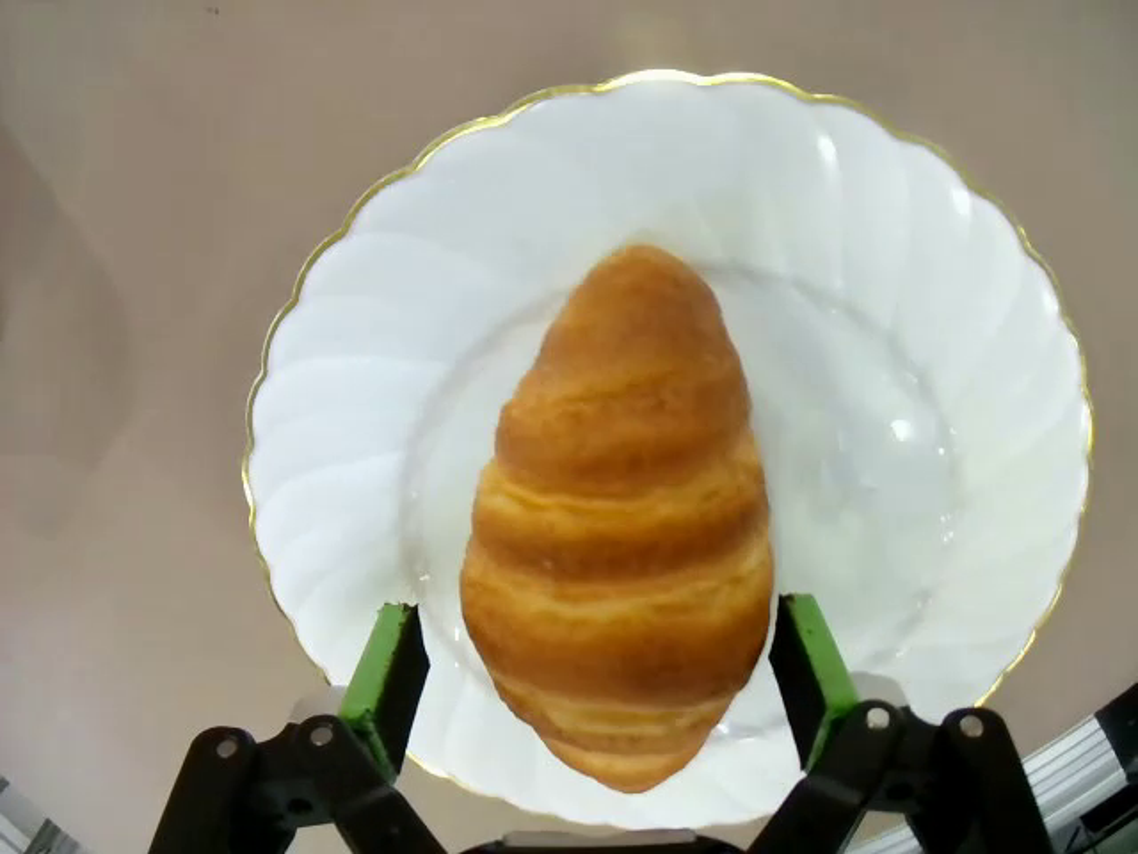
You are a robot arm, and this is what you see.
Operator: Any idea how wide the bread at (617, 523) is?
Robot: About 6.1 centimetres across.
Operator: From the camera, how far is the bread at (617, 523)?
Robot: The bread at (617, 523) sits about 11.3 centimetres away.
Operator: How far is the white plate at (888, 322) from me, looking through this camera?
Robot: I'd estimate 12.1 centimetres.
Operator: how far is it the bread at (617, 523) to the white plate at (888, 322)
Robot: It comes to 7.1 centimetres.
